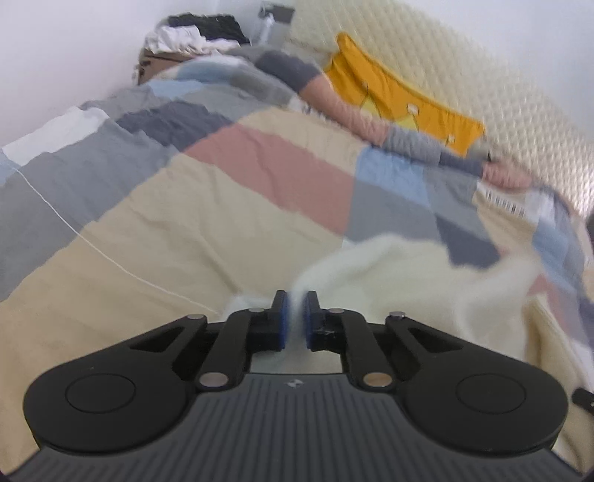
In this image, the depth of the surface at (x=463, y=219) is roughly 0.52 meters.
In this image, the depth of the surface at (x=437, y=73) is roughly 0.87 meters.
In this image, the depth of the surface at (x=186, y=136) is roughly 0.38 meters.
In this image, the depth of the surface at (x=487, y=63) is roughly 0.77 meters.
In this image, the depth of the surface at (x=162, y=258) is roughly 0.22 meters.
